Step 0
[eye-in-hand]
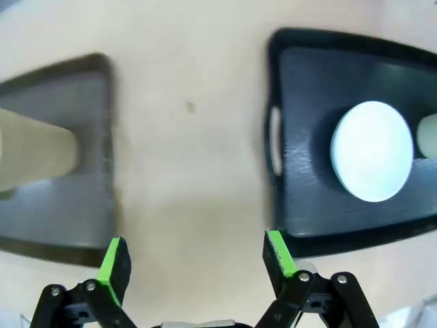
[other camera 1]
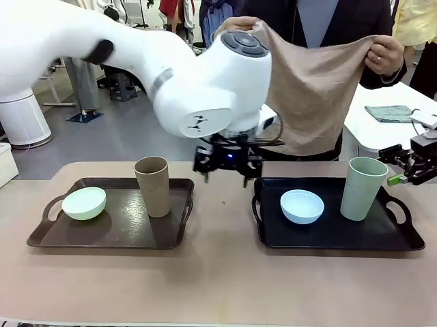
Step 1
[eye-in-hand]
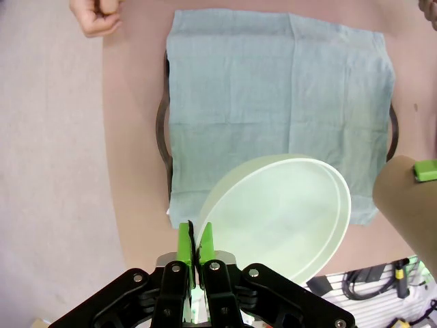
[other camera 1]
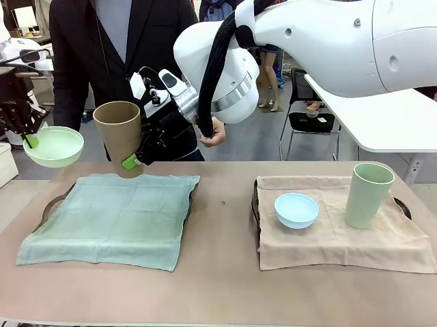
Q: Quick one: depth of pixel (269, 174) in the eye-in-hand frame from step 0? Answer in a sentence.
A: From the lens, pixel (269, 174) in the eye-in-hand frame from step 0 is about 10.7 inches away.
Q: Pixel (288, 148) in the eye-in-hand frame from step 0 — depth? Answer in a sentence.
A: The picture puts pixel (288, 148) in the eye-in-hand frame from step 0 at a depth of 11.7 inches.
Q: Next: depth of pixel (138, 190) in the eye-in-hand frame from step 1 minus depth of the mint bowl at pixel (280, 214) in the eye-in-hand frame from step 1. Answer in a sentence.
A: How much farther pixel (138, 190) in the eye-in-hand frame from step 1 is than the mint bowl at pixel (280, 214) in the eye-in-hand frame from step 1 from the camera: 10.2 inches.
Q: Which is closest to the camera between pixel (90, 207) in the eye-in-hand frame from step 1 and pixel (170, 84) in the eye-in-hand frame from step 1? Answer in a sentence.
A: Measured from the camera, the closer of pixel (90, 207) in the eye-in-hand frame from step 1 and pixel (170, 84) in the eye-in-hand frame from step 1 is pixel (170, 84) in the eye-in-hand frame from step 1.
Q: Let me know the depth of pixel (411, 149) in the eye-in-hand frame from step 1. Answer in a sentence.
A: Measured from the camera, pixel (411, 149) in the eye-in-hand frame from step 1 is 15.6 inches away.
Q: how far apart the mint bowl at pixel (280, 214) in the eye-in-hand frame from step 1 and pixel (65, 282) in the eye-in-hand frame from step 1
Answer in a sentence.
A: Between the mint bowl at pixel (280, 214) in the eye-in-hand frame from step 1 and pixel (65, 282) in the eye-in-hand frame from step 1, the distance is 76.7 inches.
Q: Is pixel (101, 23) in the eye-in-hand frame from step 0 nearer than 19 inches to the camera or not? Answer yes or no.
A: Yes
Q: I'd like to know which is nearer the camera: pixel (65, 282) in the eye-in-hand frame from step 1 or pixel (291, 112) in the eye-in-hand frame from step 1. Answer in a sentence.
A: Weighing pixel (65, 282) in the eye-in-hand frame from step 1 against pixel (291, 112) in the eye-in-hand frame from step 1 for camera distance, the nearer is pixel (291, 112) in the eye-in-hand frame from step 1.
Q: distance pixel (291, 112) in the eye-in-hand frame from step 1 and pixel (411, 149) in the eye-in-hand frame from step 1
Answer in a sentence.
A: In the real scene, pixel (291, 112) in the eye-in-hand frame from step 1 and pixel (411, 149) in the eye-in-hand frame from step 1 are separated by 11.3 inches, point to point.
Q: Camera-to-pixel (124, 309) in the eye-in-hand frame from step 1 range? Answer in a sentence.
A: Pixel (124, 309) in the eye-in-hand frame from step 1 lies at roughly 3.5 inches from the camera.
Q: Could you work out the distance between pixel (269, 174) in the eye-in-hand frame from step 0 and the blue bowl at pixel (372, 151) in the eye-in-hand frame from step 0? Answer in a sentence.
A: The vector from pixel (269, 174) in the eye-in-hand frame from step 0 to the blue bowl at pixel (372, 151) in the eye-in-hand frame from step 0 has a length of 4.9 inches.
